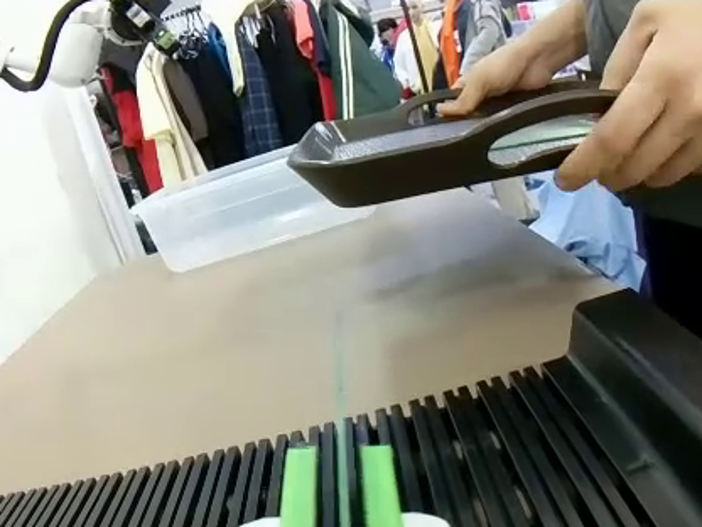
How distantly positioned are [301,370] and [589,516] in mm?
225

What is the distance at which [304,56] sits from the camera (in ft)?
6.12

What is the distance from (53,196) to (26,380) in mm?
1520

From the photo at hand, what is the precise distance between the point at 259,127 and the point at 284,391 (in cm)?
165.3

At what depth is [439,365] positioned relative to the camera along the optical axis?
13.01 inches

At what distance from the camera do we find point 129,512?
0.811ft

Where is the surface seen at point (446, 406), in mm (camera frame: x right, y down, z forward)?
(45, 66, 274)

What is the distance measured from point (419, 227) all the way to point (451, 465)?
452mm

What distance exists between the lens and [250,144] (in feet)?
6.33

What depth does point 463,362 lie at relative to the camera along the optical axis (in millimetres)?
326

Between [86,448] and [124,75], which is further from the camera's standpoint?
[124,75]

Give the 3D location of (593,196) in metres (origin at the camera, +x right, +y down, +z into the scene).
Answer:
(0.784, -0.225, 1.862)

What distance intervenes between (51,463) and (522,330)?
29.8cm

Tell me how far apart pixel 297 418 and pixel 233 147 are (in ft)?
5.82

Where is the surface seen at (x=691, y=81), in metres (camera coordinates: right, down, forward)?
(0.166, -0.091, 0.257)

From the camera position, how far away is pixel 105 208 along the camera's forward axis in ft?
7.04

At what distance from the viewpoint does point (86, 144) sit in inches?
84.23

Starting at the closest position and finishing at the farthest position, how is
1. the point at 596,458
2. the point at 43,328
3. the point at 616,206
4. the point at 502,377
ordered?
the point at 596,458 < the point at 502,377 < the point at 43,328 < the point at 616,206

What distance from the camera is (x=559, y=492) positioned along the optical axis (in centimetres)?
19.5

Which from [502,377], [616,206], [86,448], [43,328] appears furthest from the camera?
[616,206]

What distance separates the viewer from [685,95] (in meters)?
0.26

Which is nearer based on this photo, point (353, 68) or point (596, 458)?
point (596, 458)

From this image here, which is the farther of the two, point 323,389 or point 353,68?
point 353,68
